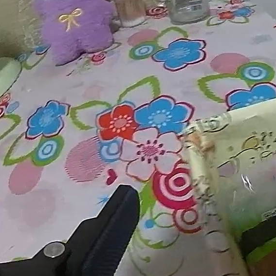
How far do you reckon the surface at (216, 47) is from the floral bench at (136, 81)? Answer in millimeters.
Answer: ~132 mm
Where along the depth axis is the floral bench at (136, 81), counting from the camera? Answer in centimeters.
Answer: ~41.8 cm
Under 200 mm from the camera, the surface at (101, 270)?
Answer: yep
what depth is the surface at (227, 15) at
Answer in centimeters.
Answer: ~49.8 cm
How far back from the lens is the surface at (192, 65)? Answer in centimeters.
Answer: ~40.6 cm
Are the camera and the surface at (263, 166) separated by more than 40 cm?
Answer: nope
